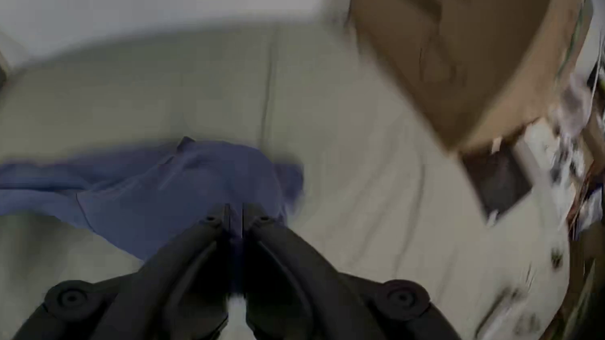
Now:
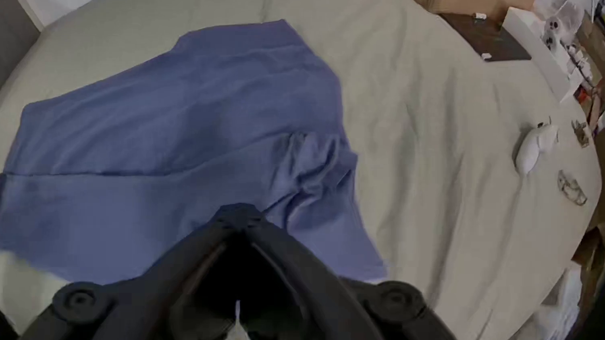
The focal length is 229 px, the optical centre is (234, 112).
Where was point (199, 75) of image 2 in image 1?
hidden
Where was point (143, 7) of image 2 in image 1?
[106, 100]
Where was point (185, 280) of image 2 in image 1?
on the gripper
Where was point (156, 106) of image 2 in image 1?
hidden
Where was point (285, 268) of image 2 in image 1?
on the gripper
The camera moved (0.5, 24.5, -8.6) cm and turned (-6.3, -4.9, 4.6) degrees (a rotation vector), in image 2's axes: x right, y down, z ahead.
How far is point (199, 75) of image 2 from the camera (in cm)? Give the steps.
In image 1: hidden, so can't triangulate
Estimated depth ≈ 32.8 cm
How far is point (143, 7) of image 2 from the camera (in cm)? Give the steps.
In image 1: (106, 100)
Lens distortion: too large to triangulate
Estimated depth ≈ 58.1 cm
